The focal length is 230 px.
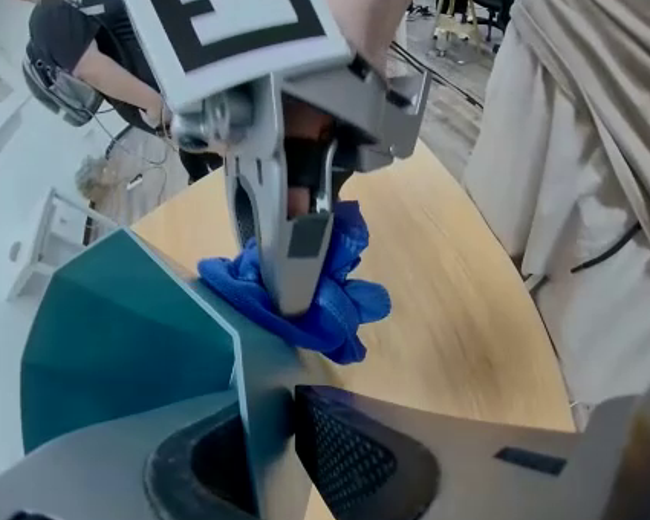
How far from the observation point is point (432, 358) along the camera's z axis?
0.309 m

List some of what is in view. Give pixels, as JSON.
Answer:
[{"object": "bin", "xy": [123, 334]}]

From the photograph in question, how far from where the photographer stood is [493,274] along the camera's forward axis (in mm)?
338

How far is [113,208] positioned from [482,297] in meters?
3.000

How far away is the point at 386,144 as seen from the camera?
12.9 centimetres

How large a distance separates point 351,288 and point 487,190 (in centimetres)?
32.8

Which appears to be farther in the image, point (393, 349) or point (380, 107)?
point (393, 349)

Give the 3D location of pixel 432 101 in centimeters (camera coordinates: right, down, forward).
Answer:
(85.9, -121.7, 157.7)

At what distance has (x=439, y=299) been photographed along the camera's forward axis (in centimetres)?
33.8

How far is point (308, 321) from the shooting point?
0.471 feet

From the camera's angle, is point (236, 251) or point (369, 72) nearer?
point (369, 72)

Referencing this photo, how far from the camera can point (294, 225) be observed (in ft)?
0.331

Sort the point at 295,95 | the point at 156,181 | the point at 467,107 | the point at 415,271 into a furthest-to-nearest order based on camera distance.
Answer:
1. the point at 156,181
2. the point at 467,107
3. the point at 415,271
4. the point at 295,95

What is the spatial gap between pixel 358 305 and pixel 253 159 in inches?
4.49

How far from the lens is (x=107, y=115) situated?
2.154 m

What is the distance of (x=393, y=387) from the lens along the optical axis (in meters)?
0.302

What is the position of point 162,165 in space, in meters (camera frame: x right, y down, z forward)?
(-1.595, -0.991, 1.902)

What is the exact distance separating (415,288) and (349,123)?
306mm
